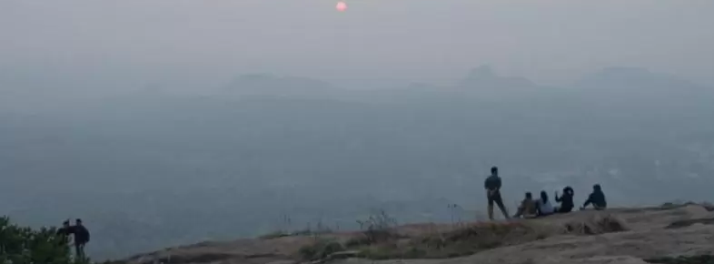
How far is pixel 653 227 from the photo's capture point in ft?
52.1

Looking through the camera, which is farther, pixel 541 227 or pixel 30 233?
pixel 541 227

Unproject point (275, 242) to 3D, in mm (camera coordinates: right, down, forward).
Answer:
(-1808, 2450, 18424)

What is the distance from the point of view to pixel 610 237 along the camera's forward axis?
12693mm

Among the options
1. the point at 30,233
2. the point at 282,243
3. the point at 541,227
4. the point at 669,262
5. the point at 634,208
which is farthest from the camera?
the point at 634,208

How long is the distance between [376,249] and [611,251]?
3828 mm

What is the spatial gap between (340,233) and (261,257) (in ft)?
12.7

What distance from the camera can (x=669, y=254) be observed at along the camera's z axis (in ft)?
35.0

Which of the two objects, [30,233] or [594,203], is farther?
[594,203]

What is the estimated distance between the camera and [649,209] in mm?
21066

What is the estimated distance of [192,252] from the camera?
17.9 meters

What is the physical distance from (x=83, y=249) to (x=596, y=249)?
47.1 feet

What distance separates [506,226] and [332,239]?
3309 mm

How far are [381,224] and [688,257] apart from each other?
8970 millimetres

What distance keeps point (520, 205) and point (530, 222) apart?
527cm

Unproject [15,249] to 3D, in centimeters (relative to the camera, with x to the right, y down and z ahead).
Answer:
(-505, 174, 1216)

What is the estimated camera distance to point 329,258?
13018mm

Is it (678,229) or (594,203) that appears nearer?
(678,229)

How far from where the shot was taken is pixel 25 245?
12.3 meters

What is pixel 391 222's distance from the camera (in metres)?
20.5

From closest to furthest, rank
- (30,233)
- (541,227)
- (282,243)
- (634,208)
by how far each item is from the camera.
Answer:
(30,233) → (541,227) → (282,243) → (634,208)

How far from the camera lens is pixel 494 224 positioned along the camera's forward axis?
15500 millimetres

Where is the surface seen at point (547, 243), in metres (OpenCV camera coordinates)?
(2.89, 1.69, 12.77)
